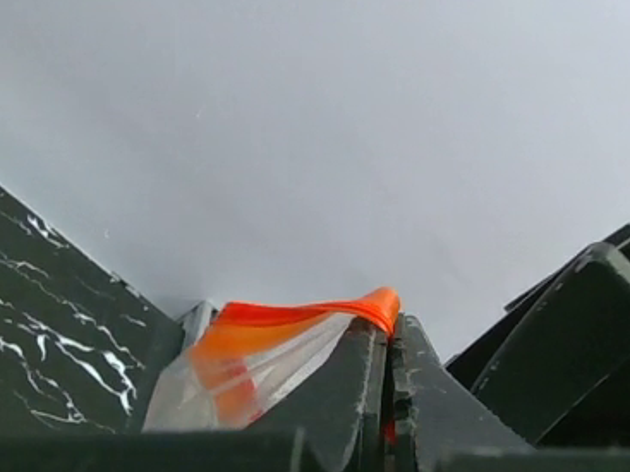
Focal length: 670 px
Prompt: Estimate how far from the lens the surface at (414, 7) is. I need it in centimetres. Round it. Tell me briefly.
Response: 58 cm.

Prompt: Estimate depth: the surface at (174, 50). I need it in centimetres. Round it. Tell me briefly.
Response: Estimated at 59 cm.

Prompt: Measure the straight-line distance from the surface at (19, 103) to the surface at (203, 105). I need it in centimetres. Round it. Tell me briefly.
Response: roughly 15 cm

Prompt: Kindly provide the distance between the surface at (127, 42) and the surface at (84, 163). I need it in centimetres. Round it. Answer in a sentence.
Response: They're about 12 cm apart.

Prompt: Give an estimate of the distance between the surface at (174, 50) and the surface at (575, 363). I need it in centimetres. Round it. Answer in a sentence.
Response: That's roughly 53 cm.

